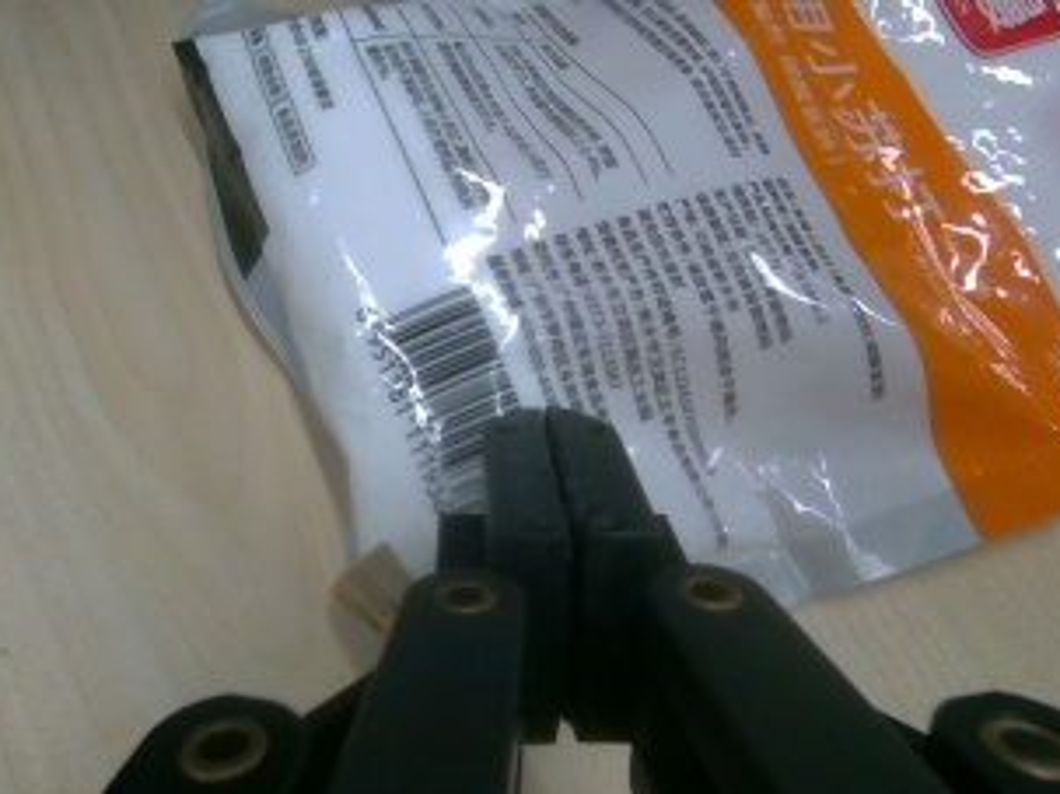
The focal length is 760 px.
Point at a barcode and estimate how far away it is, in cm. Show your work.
Position in the image: (456, 393)
Edges: (409, 419), (512, 385)
Span in pixels = √((512 − 409)² + (419 − 385)²) = 108 px
Real span ≈ 1.8 cm
Depth = focal length × real span / span in pixels = 760 × 1.8 / 108 = 12.7 cm
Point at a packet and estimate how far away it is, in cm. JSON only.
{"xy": [921, 358], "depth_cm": 13.6}
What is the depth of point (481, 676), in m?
0.06
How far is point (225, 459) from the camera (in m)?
0.14
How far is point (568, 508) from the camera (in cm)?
8.2
